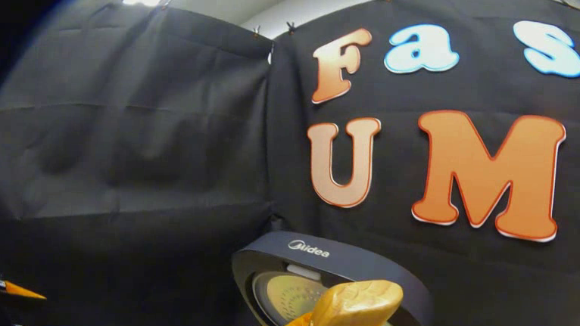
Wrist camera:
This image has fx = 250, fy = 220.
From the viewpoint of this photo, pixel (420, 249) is 487 mm away.
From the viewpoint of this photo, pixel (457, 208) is 438 mm away.
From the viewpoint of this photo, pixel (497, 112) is 391 mm away.
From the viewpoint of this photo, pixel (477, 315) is 326 mm away.
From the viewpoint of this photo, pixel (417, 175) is 527 mm away.
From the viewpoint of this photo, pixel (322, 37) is 876 mm away.
